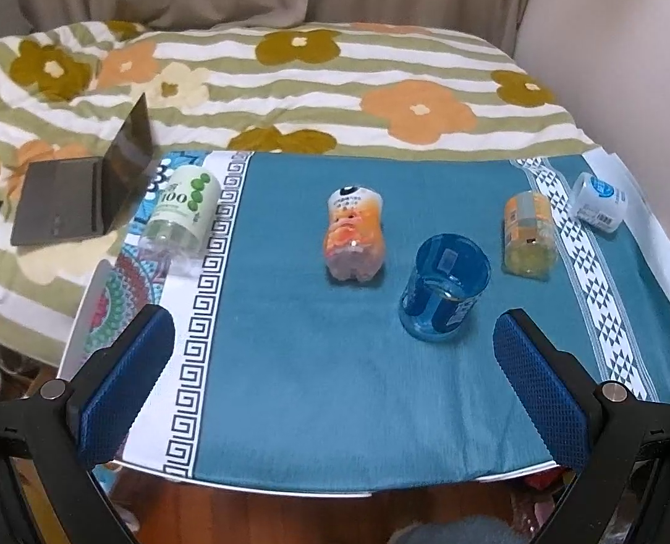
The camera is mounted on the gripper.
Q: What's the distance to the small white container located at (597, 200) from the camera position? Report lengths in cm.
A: Approximately 39.7 cm.
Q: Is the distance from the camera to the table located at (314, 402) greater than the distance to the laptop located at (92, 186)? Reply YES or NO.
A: NO.
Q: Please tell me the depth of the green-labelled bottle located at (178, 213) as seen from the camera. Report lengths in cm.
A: Approximately 35.1 cm.
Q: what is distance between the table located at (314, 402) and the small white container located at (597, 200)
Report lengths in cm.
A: Approximately 40.8 cm.
